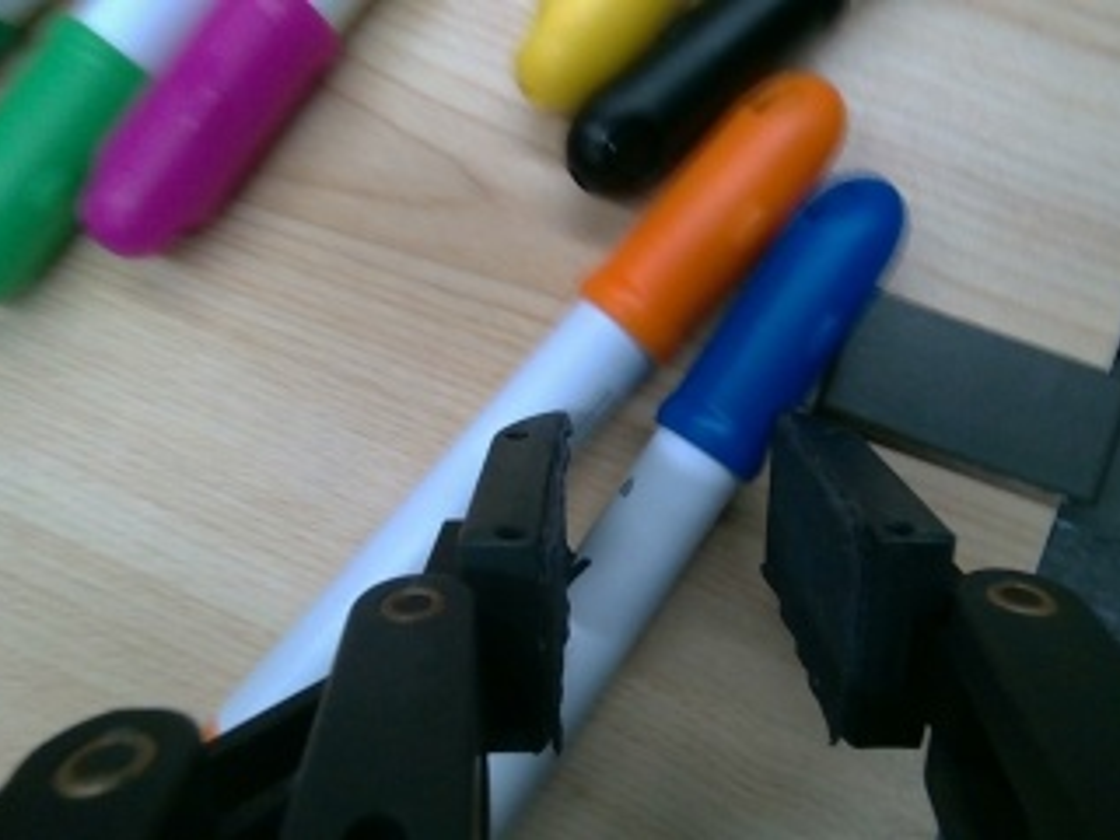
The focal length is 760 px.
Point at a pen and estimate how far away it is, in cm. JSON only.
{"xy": [768, 355], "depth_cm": 10.9}
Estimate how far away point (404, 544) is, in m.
0.092
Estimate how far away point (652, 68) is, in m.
0.110
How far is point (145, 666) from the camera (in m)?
0.122
